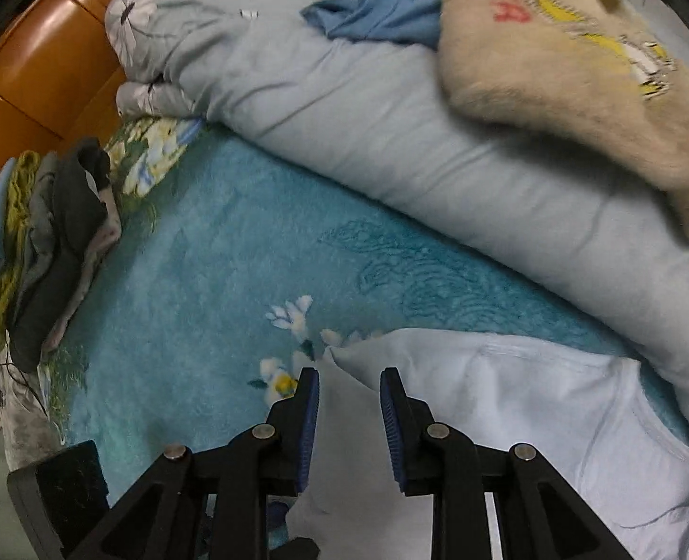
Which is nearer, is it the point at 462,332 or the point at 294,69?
the point at 462,332

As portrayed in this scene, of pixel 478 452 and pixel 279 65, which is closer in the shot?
pixel 478 452

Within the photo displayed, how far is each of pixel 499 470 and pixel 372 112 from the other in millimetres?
194

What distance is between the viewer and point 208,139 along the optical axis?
30.4 cm

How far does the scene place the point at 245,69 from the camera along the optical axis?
204 millimetres

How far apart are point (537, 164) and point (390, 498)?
192 mm

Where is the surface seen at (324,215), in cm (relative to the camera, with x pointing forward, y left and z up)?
(20.7, 1.4, 4.7)

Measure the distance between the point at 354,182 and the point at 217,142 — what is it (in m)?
0.212

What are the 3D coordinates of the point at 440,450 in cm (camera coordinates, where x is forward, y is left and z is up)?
(6.5, -2.6, -4.5)

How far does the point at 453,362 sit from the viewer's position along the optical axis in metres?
0.138

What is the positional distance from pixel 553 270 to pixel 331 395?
0.137 meters

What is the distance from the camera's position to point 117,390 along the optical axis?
9.22 inches

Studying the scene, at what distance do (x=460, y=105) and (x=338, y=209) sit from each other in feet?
0.362

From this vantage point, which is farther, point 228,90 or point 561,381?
point 228,90

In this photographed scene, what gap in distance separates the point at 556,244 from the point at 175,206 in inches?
13.56

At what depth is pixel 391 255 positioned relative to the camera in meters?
0.181

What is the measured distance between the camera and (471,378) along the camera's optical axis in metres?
0.132

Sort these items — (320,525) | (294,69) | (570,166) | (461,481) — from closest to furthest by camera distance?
1. (461,481)
2. (570,166)
3. (320,525)
4. (294,69)

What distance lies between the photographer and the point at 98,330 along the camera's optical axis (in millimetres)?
279

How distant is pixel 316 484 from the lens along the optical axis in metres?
0.139

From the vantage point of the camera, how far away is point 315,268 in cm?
19.7

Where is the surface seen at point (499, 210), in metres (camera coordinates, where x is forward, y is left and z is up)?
(0.131, -0.078, 0.037)

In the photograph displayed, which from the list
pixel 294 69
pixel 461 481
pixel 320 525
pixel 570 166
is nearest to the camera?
pixel 461 481
